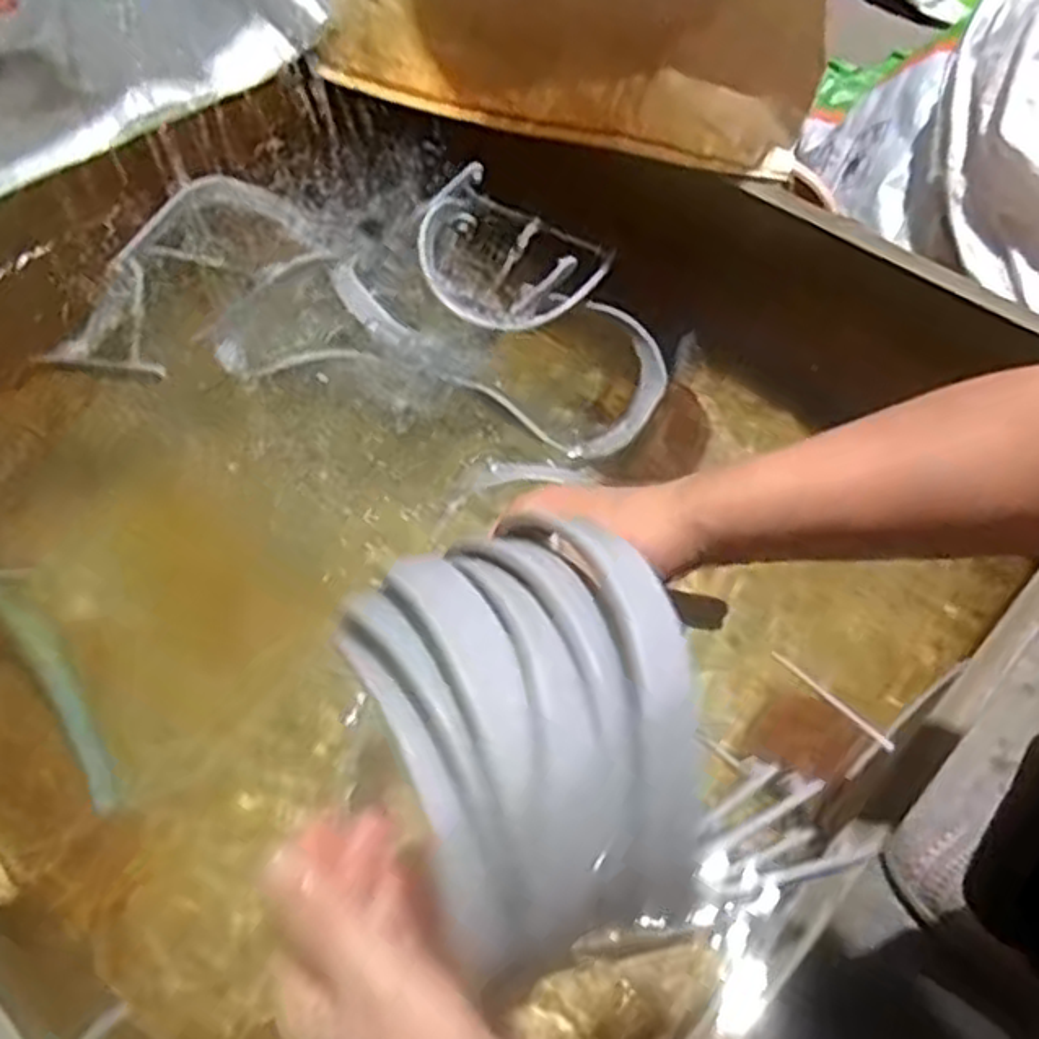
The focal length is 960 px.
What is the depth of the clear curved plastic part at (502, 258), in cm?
94.5
